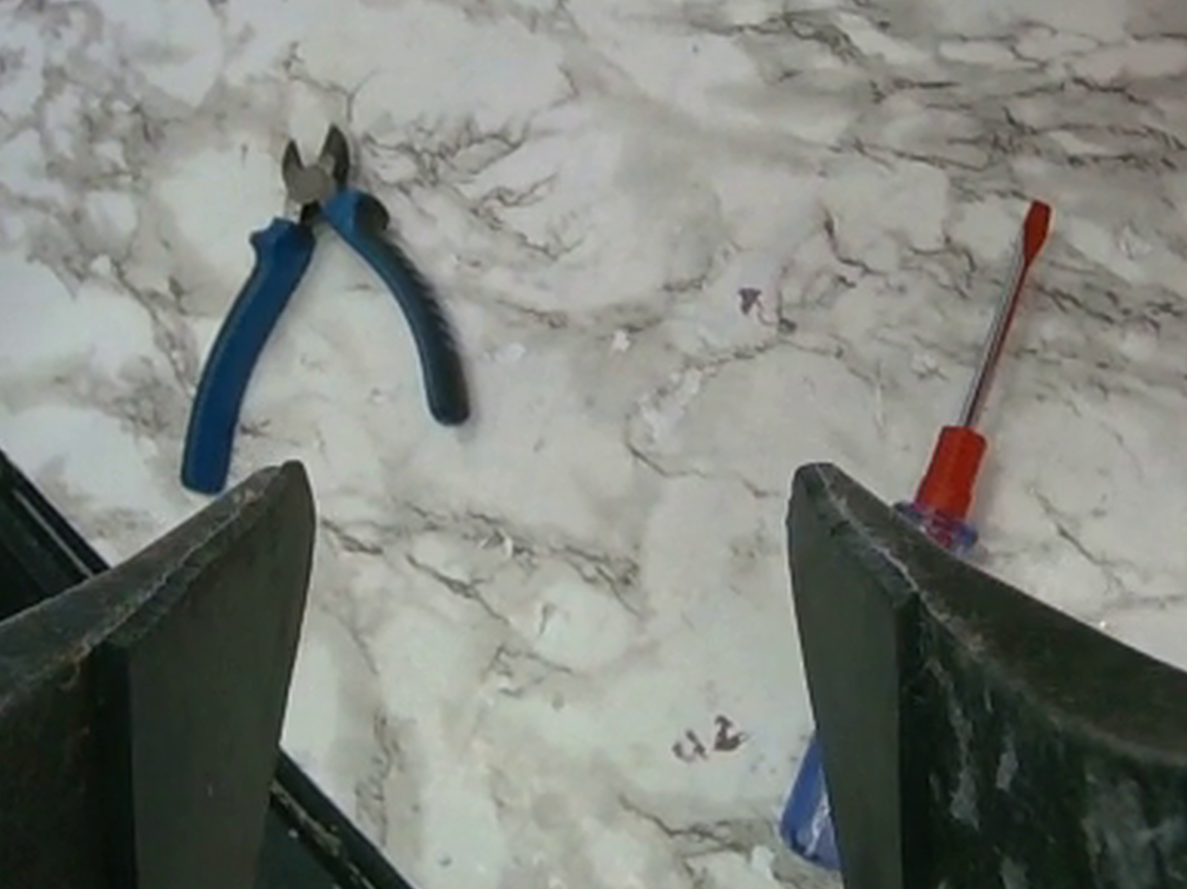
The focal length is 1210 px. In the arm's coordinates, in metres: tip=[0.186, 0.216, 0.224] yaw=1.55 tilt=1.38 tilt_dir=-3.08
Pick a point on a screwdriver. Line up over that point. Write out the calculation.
Screwdriver: at (805, 820)
Spot straight below the gripper: (905, 750)
Gap right in the picture ≈ -0.025 m
Gap up in the picture ≈ -0.018 m
Picture right, in the arm's axes = (cos(yaw), sin(yaw)) = (cos(1.55), sin(1.55)) = (0.021, 1.000)
Picture up, in the arm's axes = (-sin(yaw), cos(yaw)) = (-1.000, 0.021)
Move = gap right * picture right + gap up * picture up = -0.025 * (0.021, 1.000) + (-0.018) * (-1.000, 0.021) = (0.017, -0.025) m
Goal = tip + move = (0.186, 0.216) + (0.017, -0.025) = (0.203, 0.191) m
Length of the move = sqrt(0.017^2 + (-0.025)^2) = 0.030 m
Lined up to begin with (within 0.02 m)? 0.030 >= 0.02, so no
